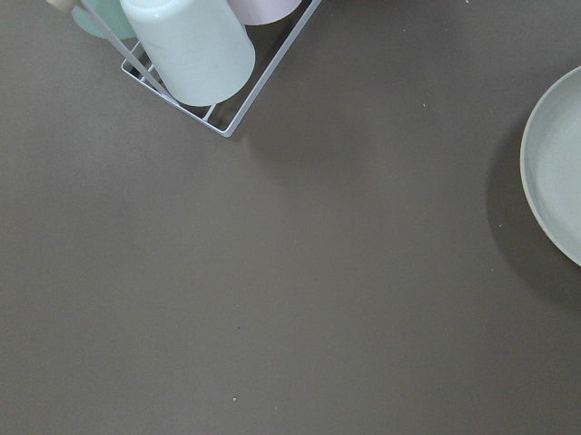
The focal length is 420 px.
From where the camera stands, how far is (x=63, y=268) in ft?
1.359

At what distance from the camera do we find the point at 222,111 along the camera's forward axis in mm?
415

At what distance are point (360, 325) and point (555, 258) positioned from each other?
0.177 metres

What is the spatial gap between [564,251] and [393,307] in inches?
5.64

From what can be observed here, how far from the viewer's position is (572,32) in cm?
38.7

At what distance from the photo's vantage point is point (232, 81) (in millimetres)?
315

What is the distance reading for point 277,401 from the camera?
375 millimetres

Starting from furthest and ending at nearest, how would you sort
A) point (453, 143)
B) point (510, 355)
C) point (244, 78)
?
point (453, 143) → point (510, 355) → point (244, 78)

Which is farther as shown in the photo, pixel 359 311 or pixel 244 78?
pixel 359 311

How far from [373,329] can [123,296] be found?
236mm

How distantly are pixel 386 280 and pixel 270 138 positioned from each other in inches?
6.78

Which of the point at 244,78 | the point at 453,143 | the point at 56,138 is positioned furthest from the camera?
the point at 56,138

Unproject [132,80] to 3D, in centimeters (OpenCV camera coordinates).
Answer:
(-16.1, -14.3, 43.1)

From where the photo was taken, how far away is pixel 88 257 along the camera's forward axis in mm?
413

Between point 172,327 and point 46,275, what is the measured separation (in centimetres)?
13.9

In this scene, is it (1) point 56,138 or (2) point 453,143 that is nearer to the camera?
(2) point 453,143

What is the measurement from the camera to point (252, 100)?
0.412 m

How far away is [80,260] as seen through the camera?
41.3 centimetres

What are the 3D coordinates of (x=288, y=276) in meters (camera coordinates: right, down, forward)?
(-0.002, 0.052, 0.388)

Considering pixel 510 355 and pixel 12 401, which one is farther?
pixel 12 401

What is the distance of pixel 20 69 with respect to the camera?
0.449 metres

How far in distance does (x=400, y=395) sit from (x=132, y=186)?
317 millimetres

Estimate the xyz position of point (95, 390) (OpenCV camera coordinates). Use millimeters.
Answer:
(-183, 160, 395)
